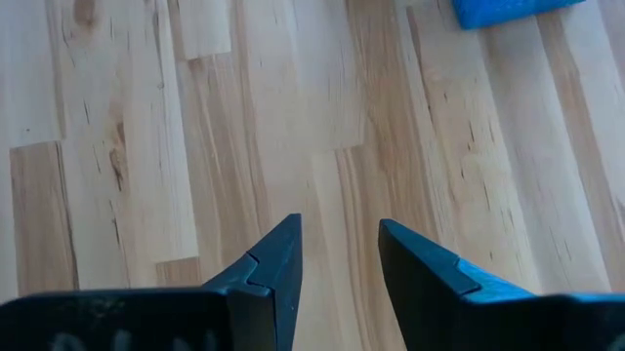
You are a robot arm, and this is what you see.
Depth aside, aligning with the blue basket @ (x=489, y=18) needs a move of 10.2 centimeters to the right and 8.0 centimeters up.
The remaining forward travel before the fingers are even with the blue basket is 13.7 centimeters.
